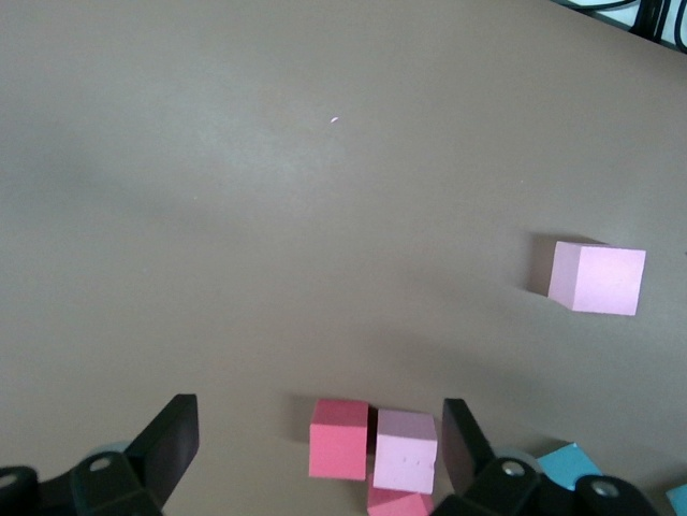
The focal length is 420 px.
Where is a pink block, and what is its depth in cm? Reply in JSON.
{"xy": [595, 276], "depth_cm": 39.4}
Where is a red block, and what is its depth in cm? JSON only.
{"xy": [382, 497], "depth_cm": 45.0}
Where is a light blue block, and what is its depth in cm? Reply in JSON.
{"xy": [569, 462], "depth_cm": 45.2}
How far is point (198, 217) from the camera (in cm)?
48.0
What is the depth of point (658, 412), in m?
0.46
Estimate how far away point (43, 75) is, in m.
0.47
